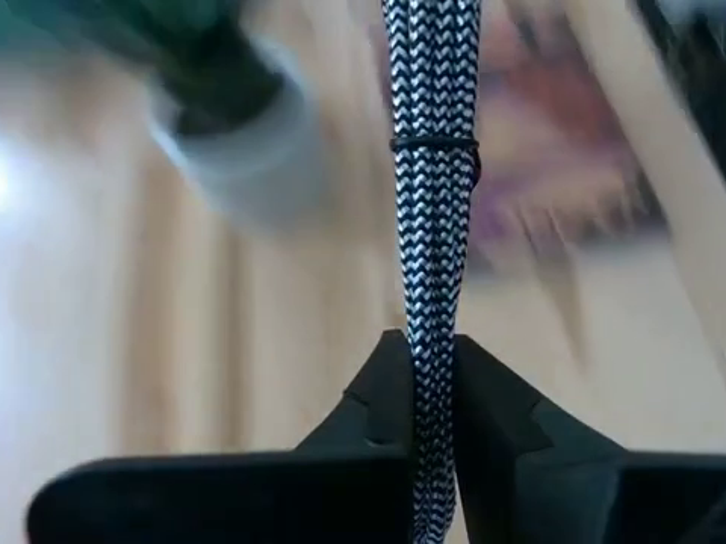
Need to know the nearer one: pixel (x=100, y=185) or pixel (x=589, y=126).
pixel (x=589, y=126)
What's the range from the camera to pixel (x=637, y=387)? Answer in metres.
0.266
distance camera pixel (x=312, y=281)
Answer in metres.
0.334
How far into the scene is pixel (x=286, y=312), counting from the camera? Answer in metres.
0.328
What's the z-distance of pixel (x=250, y=411) from the camera? Answer in metres.
0.302
What's the z-distance of pixel (x=480, y=250) from the camera? Answer in metres.
0.318
